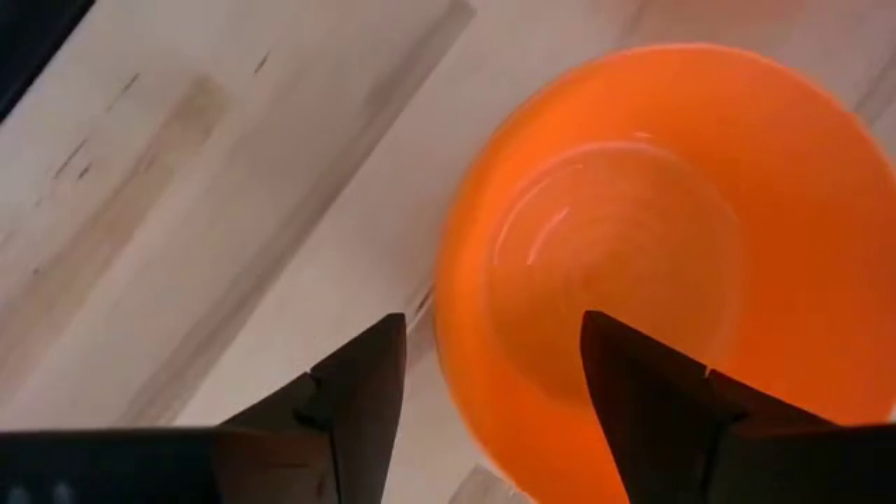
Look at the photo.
Operator: If the hand keeps moving straight where it points, how far until the fingertips are level with the orange bowl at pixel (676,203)? Answer in cm.
Robot: 5.0 cm
Operator: Compared with the jaws, is the orange bowl on the left or the right?
Robot: Right
Operator: In the wrist camera's image, what's the vertical gap between the orange bowl and the gripper's pointing direction? Answer in cm.
Robot: Up by 1.9 cm
